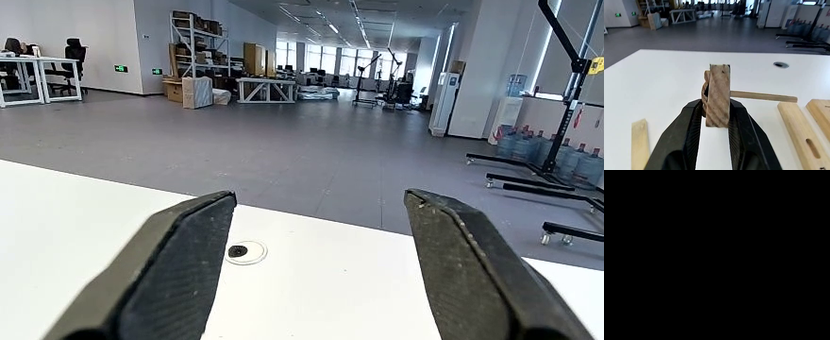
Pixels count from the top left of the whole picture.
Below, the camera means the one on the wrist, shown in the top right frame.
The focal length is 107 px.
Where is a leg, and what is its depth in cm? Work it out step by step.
Pixel: (717, 86)
Edge pixels: (714, 126), (716, 64)
Size in pixels = √((716 - 714)² + (126 - 64)²) = 62 px
True size ≈ 4.7 cm
Depth = focal length × true size / size in pixels = 107 × 4.7 / 62 = 8.1 cm
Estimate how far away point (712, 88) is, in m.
0.077
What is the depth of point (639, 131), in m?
0.197
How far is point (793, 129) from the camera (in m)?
0.192
